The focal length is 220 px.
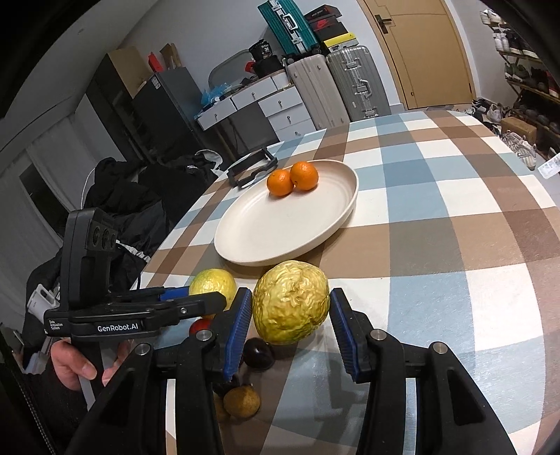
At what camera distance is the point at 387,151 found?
0.297 metres

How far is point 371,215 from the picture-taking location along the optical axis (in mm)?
215

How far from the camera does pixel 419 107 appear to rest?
1548 millimetres

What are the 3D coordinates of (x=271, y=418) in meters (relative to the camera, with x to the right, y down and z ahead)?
(-0.013, 0.123, 0.113)

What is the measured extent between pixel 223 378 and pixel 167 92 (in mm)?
2288

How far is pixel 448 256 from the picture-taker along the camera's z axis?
0.141 m

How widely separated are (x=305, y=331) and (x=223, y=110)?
1.965 metres

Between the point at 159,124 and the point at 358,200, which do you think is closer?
the point at 358,200

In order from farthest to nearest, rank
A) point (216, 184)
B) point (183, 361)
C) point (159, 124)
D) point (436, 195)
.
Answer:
point (159, 124) > point (216, 184) > point (436, 195) > point (183, 361)

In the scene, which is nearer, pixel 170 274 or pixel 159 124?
pixel 170 274

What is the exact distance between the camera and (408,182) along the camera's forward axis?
8.86 inches

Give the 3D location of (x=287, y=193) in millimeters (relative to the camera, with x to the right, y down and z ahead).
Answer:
(-3, -71, 311)

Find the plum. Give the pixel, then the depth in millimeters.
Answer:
(258, 354), 137 millimeters

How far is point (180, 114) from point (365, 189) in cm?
208.5

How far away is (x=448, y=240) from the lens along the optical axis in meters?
0.149

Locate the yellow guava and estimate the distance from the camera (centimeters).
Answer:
(291,306), 10.2 centimeters

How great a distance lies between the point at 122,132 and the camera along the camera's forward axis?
6.002 feet

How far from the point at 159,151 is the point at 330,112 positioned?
1850 millimetres

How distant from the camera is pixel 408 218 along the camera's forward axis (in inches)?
7.39
